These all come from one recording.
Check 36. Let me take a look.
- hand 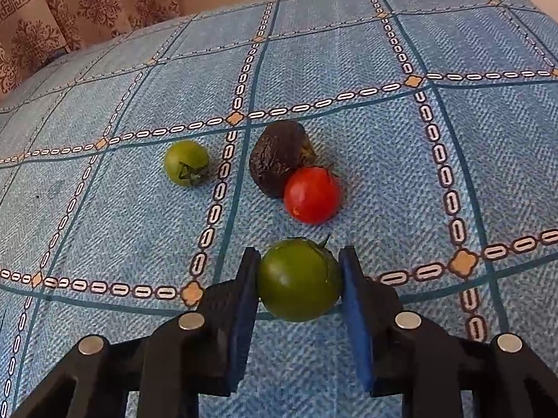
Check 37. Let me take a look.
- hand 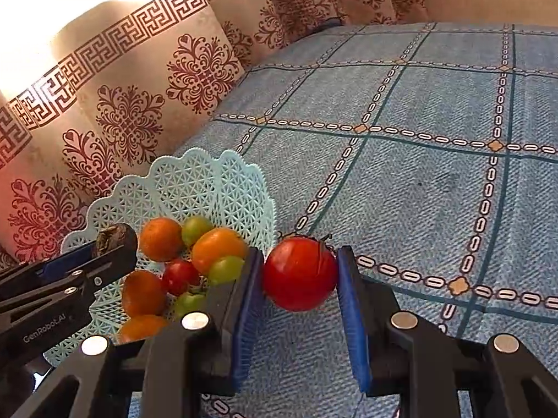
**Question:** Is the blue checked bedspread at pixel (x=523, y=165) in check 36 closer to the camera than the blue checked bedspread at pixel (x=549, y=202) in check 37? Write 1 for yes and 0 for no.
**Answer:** 1

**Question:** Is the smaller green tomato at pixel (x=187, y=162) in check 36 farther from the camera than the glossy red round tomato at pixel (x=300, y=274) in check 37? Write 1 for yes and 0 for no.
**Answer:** 1

